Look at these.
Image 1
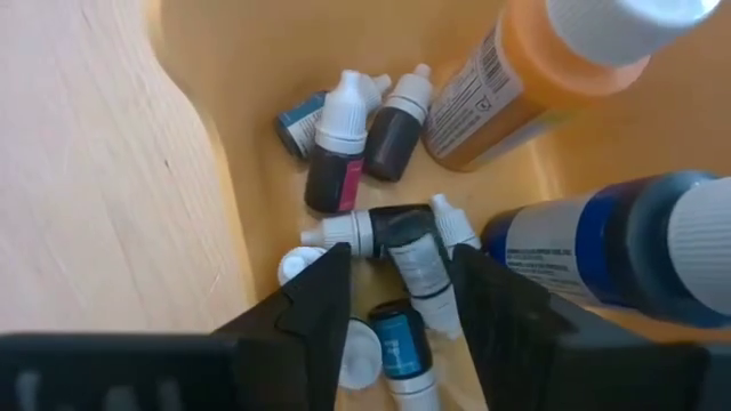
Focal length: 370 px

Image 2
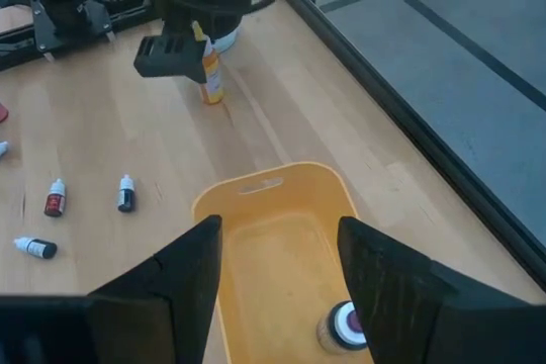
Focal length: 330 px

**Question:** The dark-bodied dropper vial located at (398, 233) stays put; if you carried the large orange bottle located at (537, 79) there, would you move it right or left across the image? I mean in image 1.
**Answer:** left

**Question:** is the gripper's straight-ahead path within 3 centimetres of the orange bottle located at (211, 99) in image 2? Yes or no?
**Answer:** no

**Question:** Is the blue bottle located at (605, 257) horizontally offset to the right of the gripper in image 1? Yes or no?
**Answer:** yes

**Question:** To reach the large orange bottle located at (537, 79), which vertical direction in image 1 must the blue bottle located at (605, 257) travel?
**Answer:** up

